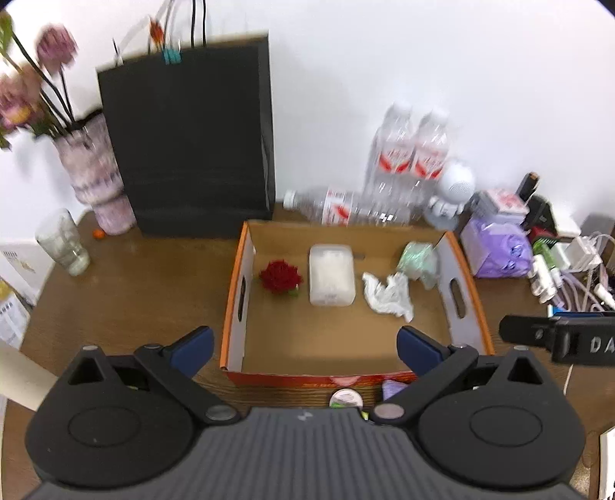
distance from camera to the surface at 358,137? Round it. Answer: Around 19 inches.
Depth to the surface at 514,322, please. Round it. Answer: Around 6 inches.
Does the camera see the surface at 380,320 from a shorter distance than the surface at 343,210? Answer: Yes.
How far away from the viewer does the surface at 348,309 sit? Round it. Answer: Around 16 inches.
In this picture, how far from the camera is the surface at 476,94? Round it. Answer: Around 15 inches.
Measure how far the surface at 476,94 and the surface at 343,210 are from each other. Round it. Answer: Around 13 inches.
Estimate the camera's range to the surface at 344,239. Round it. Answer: Around 17 inches.
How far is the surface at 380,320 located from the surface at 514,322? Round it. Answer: Around 10 inches.
